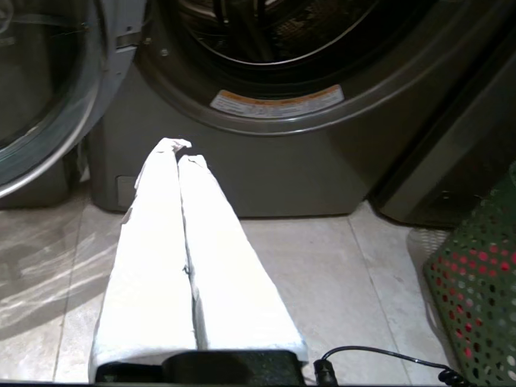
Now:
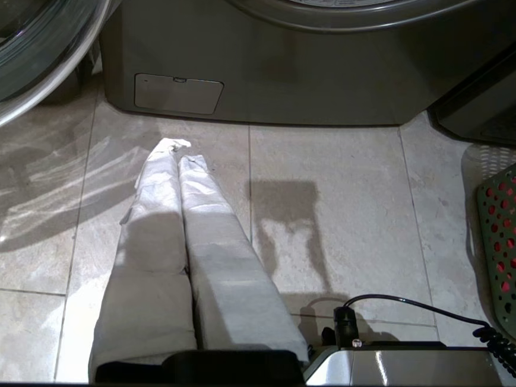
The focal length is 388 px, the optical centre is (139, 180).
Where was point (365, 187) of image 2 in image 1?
[327, 268]
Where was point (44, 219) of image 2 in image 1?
[33, 309]
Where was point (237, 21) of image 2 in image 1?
[194, 129]
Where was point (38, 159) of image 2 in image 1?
[30, 254]
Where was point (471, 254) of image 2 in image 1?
[433, 325]
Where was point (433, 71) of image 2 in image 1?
[357, 165]
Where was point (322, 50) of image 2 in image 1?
[264, 150]
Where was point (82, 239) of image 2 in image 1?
[70, 326]
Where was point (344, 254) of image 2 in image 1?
[317, 331]
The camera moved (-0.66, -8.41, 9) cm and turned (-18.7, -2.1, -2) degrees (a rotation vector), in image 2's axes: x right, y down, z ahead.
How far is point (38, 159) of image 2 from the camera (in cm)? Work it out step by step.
Same point in image 1: (30, 254)
Lens distortion: small
With the camera's turn undone = (30, 254) rotated by (18.7, 2.1, 2) degrees = (46, 123)
Disparity in y = 123 - 159 = -36 px
Pixels from centre = 123 - 180 = -57 px
Depth = (focal length · move down - pixels from centre · move ahead) / disparity = (388 · (-8.41) - (-57) · 9) / (-36) = (-3263.08 - (-513)) / (-36) = -2750.08 / (-36) = 76.4 cm
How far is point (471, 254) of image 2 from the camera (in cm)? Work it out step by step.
Same point in image 1: (433, 325)
Lens distortion: too large to triangulate
Estimated depth ≈ 73.2 cm
